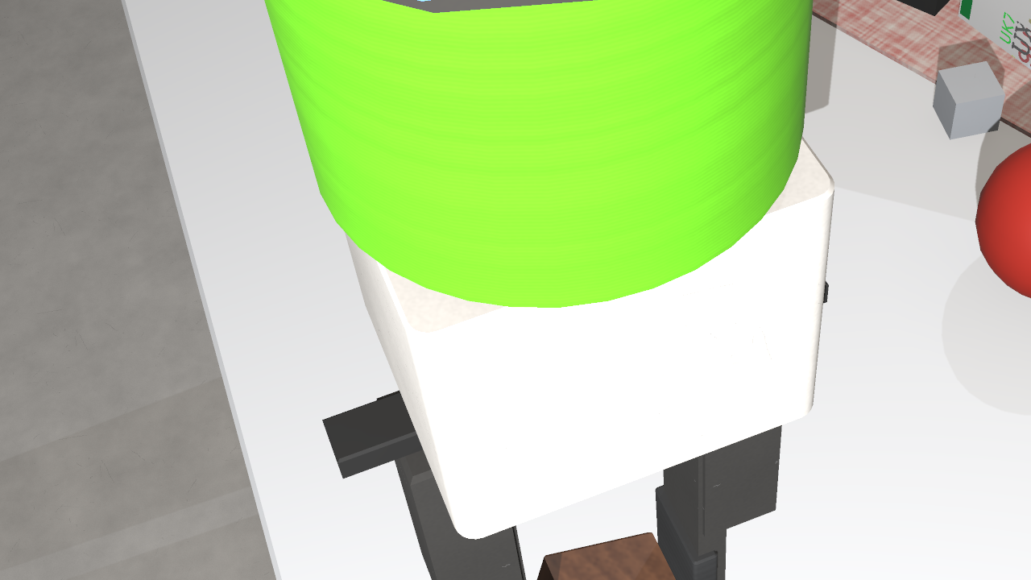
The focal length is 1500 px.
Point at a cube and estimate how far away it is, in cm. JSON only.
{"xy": [968, 100], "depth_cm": 60.5}
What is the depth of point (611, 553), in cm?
35.2
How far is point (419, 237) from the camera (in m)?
0.198
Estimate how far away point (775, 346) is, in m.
0.238
